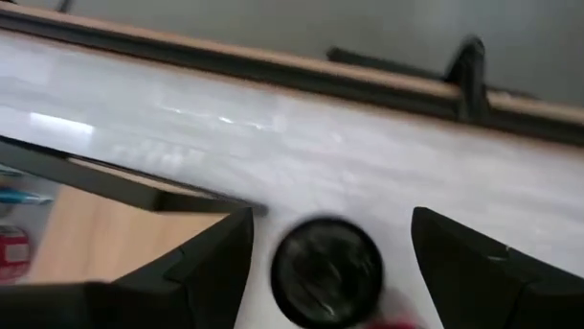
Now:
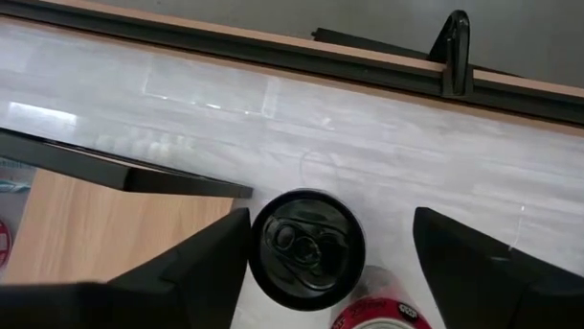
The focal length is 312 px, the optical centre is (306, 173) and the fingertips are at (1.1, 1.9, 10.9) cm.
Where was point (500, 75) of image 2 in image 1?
[517, 98]
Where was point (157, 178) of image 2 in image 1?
[183, 200]
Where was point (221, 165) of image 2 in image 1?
[233, 180]
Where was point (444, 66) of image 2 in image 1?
[459, 91]
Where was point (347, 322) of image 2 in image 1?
out of view
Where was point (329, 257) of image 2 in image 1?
[347, 281]
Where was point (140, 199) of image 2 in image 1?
[156, 214]
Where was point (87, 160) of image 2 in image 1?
[114, 181]
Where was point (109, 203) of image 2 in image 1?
[128, 219]
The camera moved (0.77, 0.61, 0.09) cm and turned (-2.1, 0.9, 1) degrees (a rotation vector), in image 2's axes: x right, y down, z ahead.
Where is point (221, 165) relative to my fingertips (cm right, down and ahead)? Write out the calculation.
Same point in image 1: (233, 180)
Lens distortion: small
With the camera's turn undone = (233, 180) rotated by (2.1, -0.9, -1) degrees = (228, 170)
Disparity in x = 228 − 221 = 7 px, too small to triangulate
Depth by eye ≈ 32.1 cm
Right of the camera = (x − centre x) × depth / focal length = (221 − 306) × 32.1 / 312 = -8.7 cm
Down from the camera = (y − centre y) × depth / focal length = (165 − 173) × 32.1 / 312 = -0.8 cm
From the fingertips = (right, down, depth) − fingertips = (-8.7, -0.8, 32.1) − (1.1, 1.9, 10.9) = (-9.8, -2.7, 21.2) cm
Would the fingertips close on that exact spot? no
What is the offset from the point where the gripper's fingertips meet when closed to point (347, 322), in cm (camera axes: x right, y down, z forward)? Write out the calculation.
Same point in image 1: out of view, so can't triangulate
Depth by eye ≈ 17.8 cm
Right of the camera = (x − centre x) × depth / focal length = (347 − 306) × 17.8 / 312 = 2.3 cm
Down from the camera = (y − centre y) × depth / focal length = (322 − 173) × 17.8 / 312 = 8.5 cm
From the fingertips = (right, down, depth) − fingertips = (2.3, 8.5, 17.8) − (1.1, 1.9, 10.9) = (1.2, 6.6, 6.9) cm
Would the fingertips close on that exact spot? no
